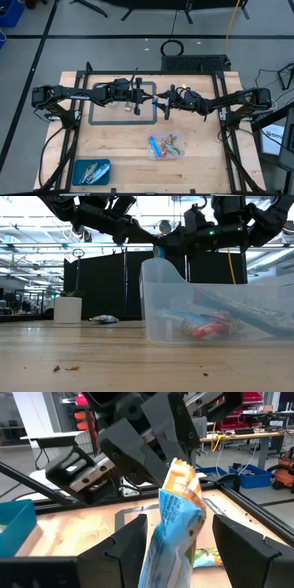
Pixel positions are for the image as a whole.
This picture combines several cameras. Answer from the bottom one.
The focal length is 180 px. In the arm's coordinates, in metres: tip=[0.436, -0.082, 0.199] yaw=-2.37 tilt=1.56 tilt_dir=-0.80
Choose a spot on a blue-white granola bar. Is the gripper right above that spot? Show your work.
Blue-white granola bar: at (176, 517)
Spot straight below the gripper: (180, 521)
Gap right in the picture ≈ -0.004 m
Gap up in the picture ≈ -0.023 m (as if seen from straight overhead; perspective puts the point's pixel above the landing spot)
Picture right, in the arm's axes = (cos(yaw), sin(yaw)) = (cos(-2.37), sin(-2.37)) = (-0.717, -0.697)
Picture up, in the arm's axes = (-sin(yaw), cos(yaw)) = (0.697, -0.717)
Move = gap right * picture right + gap up * picture up = -0.004 * (-0.717, -0.697) + (-0.023) * (0.697, -0.717) = (-0.013, 0.019) m
Goal = tip + move = (0.436, -0.082) + (-0.013, 0.019) = (0.423, -0.063) m
Length of the move = sqrt((-0.013)^2 + 0.019^2) = 0.023 m
Lined up (within 0.02 m)? 0.023 >= 0.02, so no
